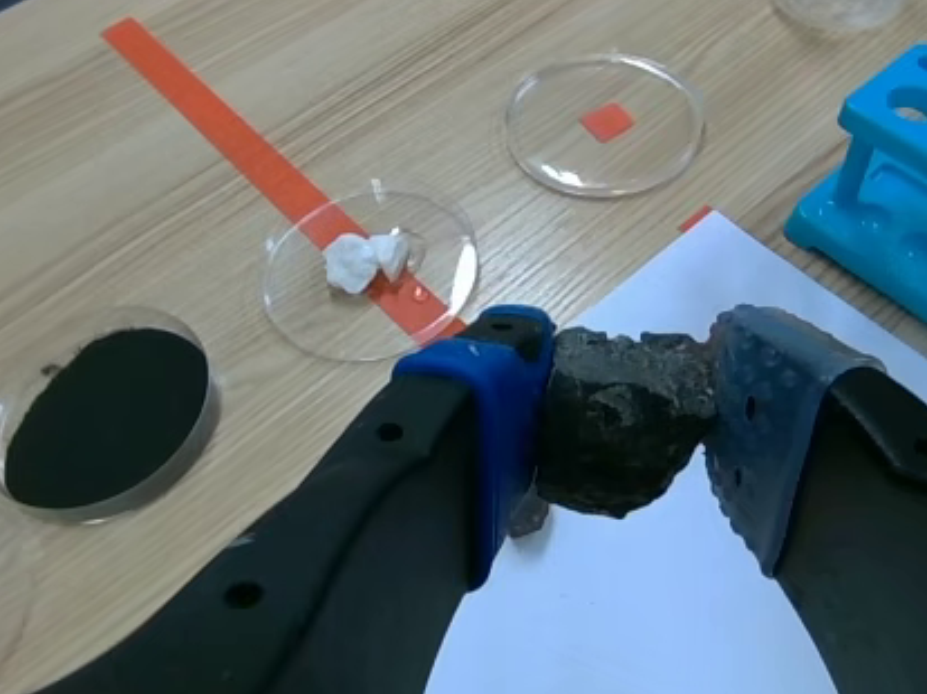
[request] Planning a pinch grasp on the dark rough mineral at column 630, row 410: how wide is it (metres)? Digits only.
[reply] 0.027
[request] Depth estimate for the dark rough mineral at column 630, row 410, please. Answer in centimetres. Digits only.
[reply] 14.2
